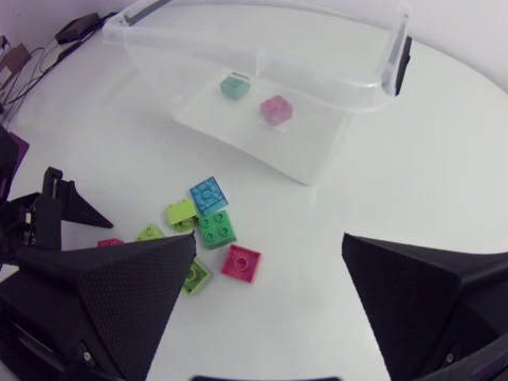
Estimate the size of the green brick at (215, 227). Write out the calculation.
Actual size ~ 3.3 cm
Edges: (211, 214), (221, 245)
Size in the image = sqrt((221 - 211)**2 + (245 - 214)**2) = 33 px
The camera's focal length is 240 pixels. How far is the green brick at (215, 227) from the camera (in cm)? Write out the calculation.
Distance from the camera = focal length * actual size / size in the image = 240 * 3.3 / 33 = 24.0 cm
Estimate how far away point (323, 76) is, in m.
0.109
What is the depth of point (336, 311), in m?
0.213
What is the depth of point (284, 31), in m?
0.272
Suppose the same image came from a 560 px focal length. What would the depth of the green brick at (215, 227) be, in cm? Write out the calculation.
Distance from the camera = focal length * actual size / size in the image = 560 * 3.3 / 33 = 56.0 cm
